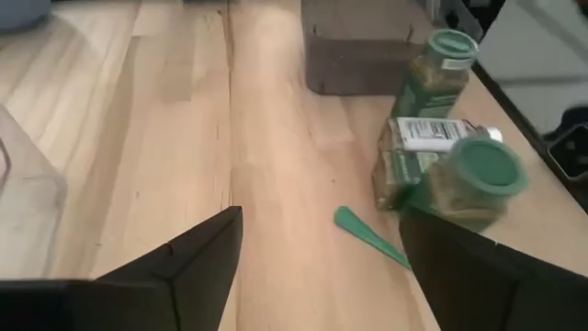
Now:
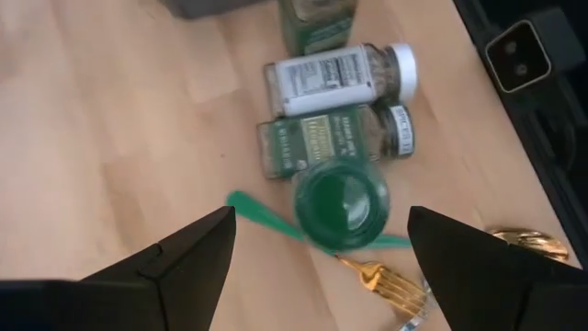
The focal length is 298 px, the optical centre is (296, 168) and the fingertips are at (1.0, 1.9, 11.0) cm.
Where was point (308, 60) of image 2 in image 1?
[421, 119]
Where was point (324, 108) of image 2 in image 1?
[433, 149]
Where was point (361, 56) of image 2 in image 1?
[460, 125]
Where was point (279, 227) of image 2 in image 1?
[381, 246]
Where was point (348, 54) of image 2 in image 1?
[451, 122]
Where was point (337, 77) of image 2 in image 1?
[443, 133]
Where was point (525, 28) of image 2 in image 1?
[582, 129]
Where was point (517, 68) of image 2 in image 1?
[580, 158]
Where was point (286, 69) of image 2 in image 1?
[405, 121]
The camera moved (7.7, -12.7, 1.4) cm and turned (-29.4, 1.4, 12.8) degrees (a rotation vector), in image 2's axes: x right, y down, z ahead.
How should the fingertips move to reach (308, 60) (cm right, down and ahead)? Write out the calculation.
Same point in image 1: (421, 119)
Lens distortion: small
With the camera's turn undone = (421, 119) rotated by (29.4, -1.4, -12.8) degrees = (410, -106)
Disparity in y = -106 - 60 = -166 px
Pixels from centre = -106 - 168 = -274 px
Depth = (focal length × move down - pixels from centre × move ahead) / disparity = (298 × (-12.7) - (-274) × 1.4) / (-166) = (-3784.6 - (-383.6)) / (-166) = -3401 / (-166) = 20.5 cm
Right of the camera = (x - centre x) × depth / focal length = (308 - 296) × 20.5 / 298 = 0.8 cm
Down from the camera = (y - centre y) × depth / focal length = (60 - 168) × 20.5 / 298 = -7.4 cm
Offset = (right, down, depth) - fingertips = (0.8, -7.4, 20.5) - (1.0, 1.9, 11.0) = (-0.2, -9.3, 9.5) cm
If I closed now, would that point be between the fingertips? no
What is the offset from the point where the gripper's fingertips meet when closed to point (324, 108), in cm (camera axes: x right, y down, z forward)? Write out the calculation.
Same point in image 1: (433, 149)
Lens distortion: small
With the camera's turn undone = (433, 149) rotated by (29.4, -1.4, -12.8) degrees = (425, -62)
Disparity in y = -62 - 108 = -170 px
Pixels from centre = -62 - 168 = -230 px
Depth = (focal length × move down - pixels from centre × move ahead) / disparity = (298 × (-12.7) - (-230) × 1.4) / (-170) = (-3784.6 - (-322)) / (-170) = -3462.6 / (-170) = 20.4 cm
Right of the camera = (x - centre x) × depth / focal length = (324 - 296) × 20.4 / 298 = 1.9 cm
Down from the camera = (y - centre y) × depth / focal length = (108 - 168) × 20.4 / 298 = -4.1 cm
Offset = (right, down, depth) - fingertips = (1.9, -4.1, 20.4) - (1.0, 1.9, 11.0) = (0.9, -6.0, 9.4) cm
If I closed now, would that point be between the fingertips? no
